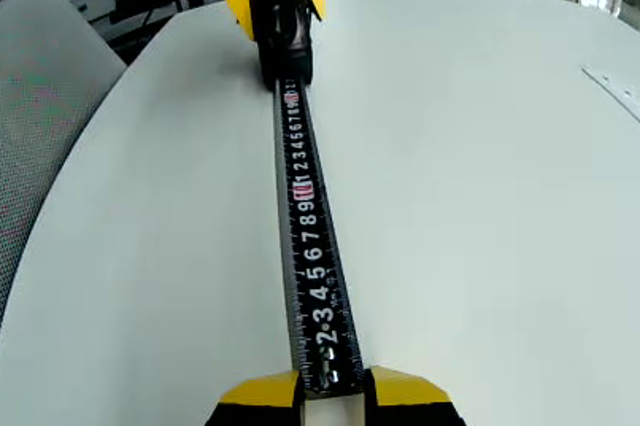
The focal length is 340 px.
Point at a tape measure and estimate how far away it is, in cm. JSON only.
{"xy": [321, 325], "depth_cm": 12.4}
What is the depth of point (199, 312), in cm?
15.1
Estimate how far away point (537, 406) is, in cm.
10.8
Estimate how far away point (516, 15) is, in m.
0.426
